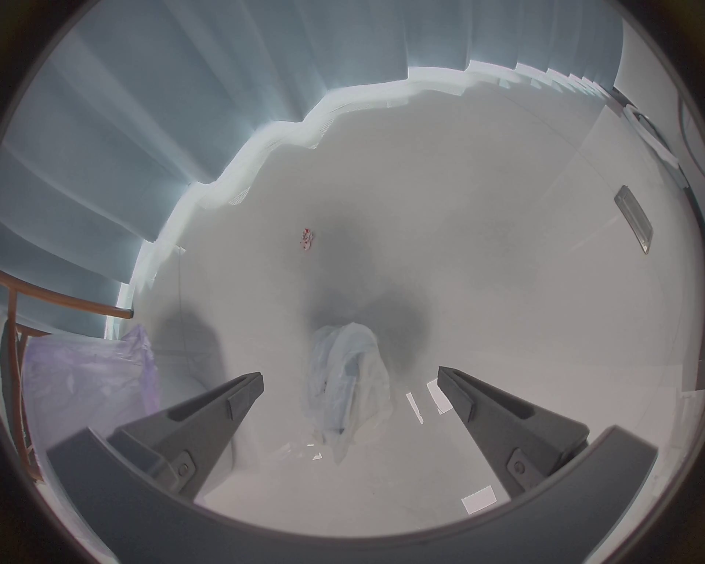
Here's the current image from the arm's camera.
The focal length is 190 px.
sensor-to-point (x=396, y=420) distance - 6.1 inches
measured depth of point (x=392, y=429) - 6.0 inches
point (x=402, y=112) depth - 10.9 inches
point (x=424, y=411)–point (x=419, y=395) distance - 0.7 inches
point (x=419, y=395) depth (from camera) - 6.2 inches
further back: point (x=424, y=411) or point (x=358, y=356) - point (x=424, y=411)
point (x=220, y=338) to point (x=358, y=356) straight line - 9.2 inches
